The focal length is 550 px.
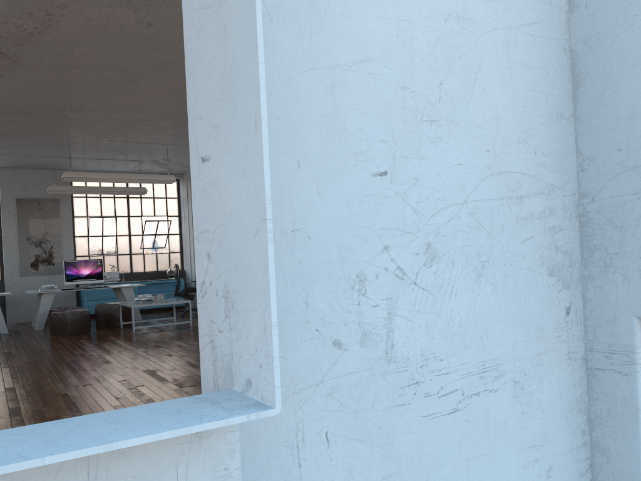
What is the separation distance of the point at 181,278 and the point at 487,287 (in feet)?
39.8

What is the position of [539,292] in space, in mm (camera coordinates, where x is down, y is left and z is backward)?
(115, -699, -1767)

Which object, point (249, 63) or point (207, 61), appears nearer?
point (249, 63)

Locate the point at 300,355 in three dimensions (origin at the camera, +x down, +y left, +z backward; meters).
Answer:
(0.23, 0.05, -1.31)

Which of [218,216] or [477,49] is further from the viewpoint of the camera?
[477,49]

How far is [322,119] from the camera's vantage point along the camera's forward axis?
4.45 feet

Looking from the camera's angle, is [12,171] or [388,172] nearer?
[388,172]

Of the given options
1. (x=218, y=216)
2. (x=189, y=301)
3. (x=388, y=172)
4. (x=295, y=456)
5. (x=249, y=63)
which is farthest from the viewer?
(x=189, y=301)

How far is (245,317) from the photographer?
3.20 feet

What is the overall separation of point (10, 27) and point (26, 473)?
17.1ft

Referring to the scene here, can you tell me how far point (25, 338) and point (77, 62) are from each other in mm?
5144

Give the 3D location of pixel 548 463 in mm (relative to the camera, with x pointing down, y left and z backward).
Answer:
(662, -728, -1770)

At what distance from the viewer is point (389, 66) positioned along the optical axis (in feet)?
4.82

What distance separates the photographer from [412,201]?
4.93 ft

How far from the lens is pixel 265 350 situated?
0.91m

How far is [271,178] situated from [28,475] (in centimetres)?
75

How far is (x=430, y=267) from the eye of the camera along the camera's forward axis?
153 cm

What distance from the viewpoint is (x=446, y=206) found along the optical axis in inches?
61.6

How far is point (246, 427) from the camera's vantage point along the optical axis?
123cm

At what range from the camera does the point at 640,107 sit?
1695mm

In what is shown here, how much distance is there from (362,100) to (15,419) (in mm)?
3991

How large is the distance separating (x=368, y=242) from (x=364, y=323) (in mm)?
206

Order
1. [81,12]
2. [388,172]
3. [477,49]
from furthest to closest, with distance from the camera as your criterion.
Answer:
[81,12] → [477,49] → [388,172]
